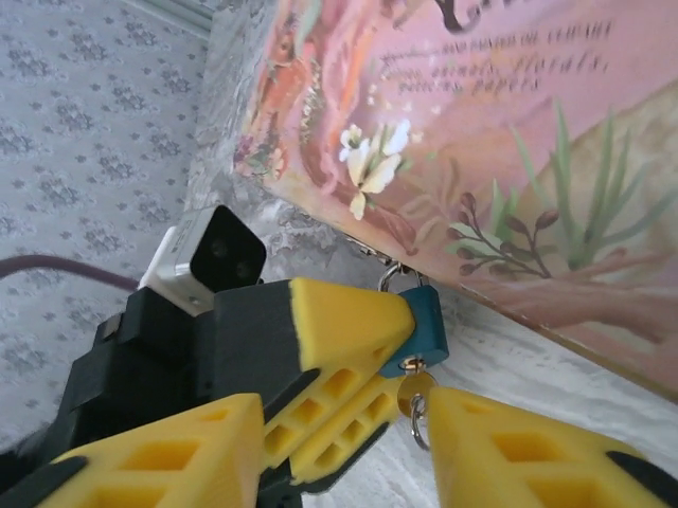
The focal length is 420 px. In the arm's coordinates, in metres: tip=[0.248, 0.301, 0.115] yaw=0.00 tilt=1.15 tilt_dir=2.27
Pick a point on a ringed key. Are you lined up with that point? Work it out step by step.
Ringed key: pixel (413, 391)
Where the gripper would land if lowered straight down: (578, 399)
Gap right in the image ≈ -0.020 m
Gap up in the image ≈ 0.005 m
Image right, in the arm's axes = (cos(yaw), sin(yaw)) = (cos(0.00), sin(0.00)) = (1.000, 0.000)
Image up, in the arm's axes = (-sin(yaw), cos(yaw)) = (0.000, 1.000)
Move = gap right × image right + gap up × image up = -0.020 × (1.000, 0.000) + 0.005 × (0.000, 1.000) = (-0.020, 0.005) m
Goal = tip + move = (0.248, 0.301) + (-0.020, 0.005) = (0.228, 0.306) m
Length of the move = √((-0.020)² + 0.005²) = 0.021 m
Lined up (within 0.02 m)? 0.021 ≥ 0.02, so no
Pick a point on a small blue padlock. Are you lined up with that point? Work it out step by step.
Small blue padlock: pixel (426, 323)
Where the gripper would land if lowered straight down: (578, 399)
Gap right in the image ≈ -0.008 m
Gap up in the image ≈ 0.024 m
Image right, in the arm's axes = (cos(yaw), sin(yaw)) = (cos(0.00), sin(0.00)) = (1.000, 0.000)
Image up, in the arm's axes = (-sin(yaw), cos(yaw)) = (0.000, 1.000)
Move = gap right × image right + gap up × image up = -0.008 × (1.000, 0.000) + 0.024 × (0.000, 1.000) = (-0.008, 0.024) m
Goal = tip + move = (0.248, 0.301) + (-0.008, 0.024) = (0.240, 0.325) m
Length of the move = √((-0.008)² + 0.024²) = 0.025 m
Lined up (within 0.02 m)? 0.025 ≥ 0.02, so no
